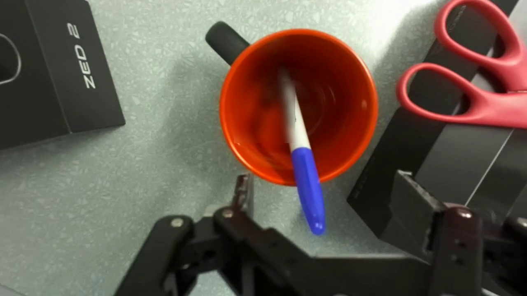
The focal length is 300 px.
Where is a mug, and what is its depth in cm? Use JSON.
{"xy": [326, 68], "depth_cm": 20.2}
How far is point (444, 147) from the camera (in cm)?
18.1
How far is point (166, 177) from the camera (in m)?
0.265
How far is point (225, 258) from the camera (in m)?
0.117
